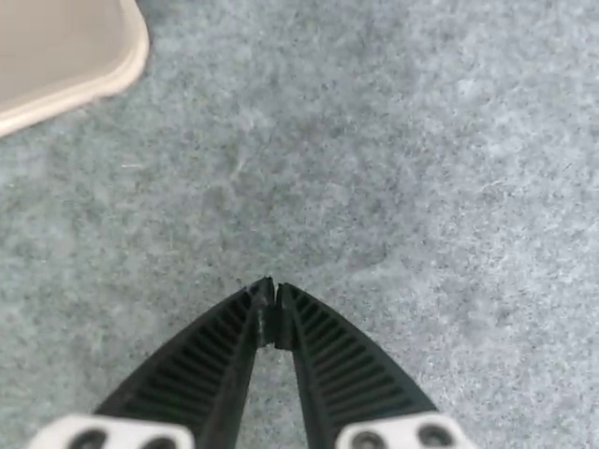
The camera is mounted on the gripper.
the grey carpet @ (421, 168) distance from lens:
149 mm
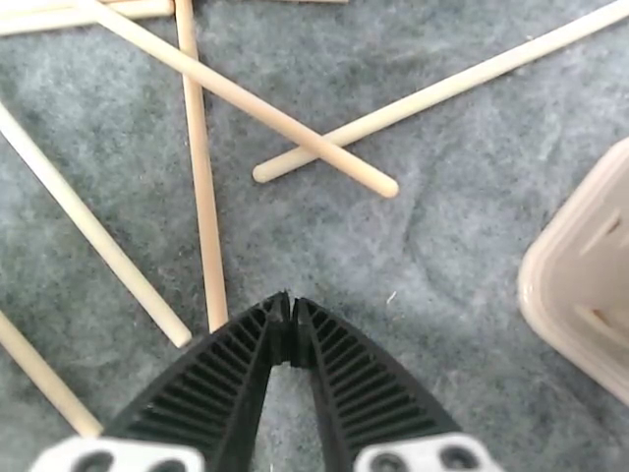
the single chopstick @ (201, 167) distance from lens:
142 mm
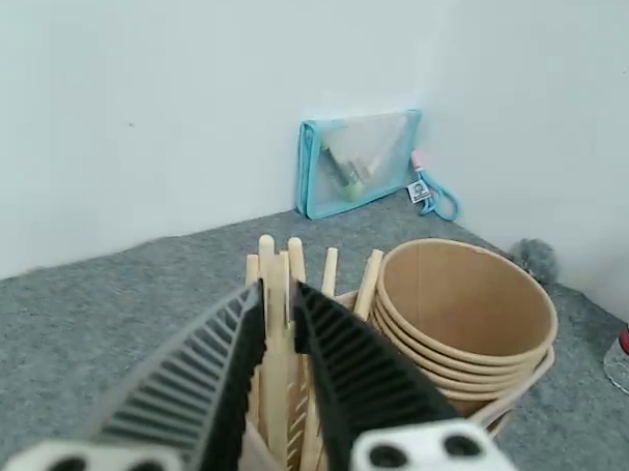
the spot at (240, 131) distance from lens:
488 mm
